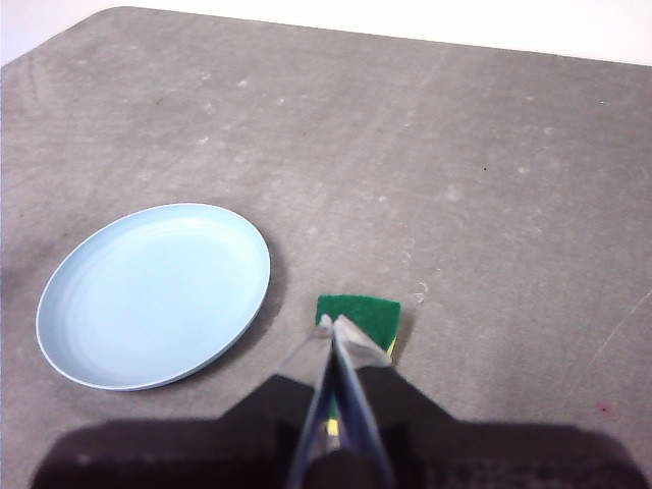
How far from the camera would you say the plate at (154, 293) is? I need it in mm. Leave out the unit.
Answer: 419
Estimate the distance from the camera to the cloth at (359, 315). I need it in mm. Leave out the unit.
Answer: 357
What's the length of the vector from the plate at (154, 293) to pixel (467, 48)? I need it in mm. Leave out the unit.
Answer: 588
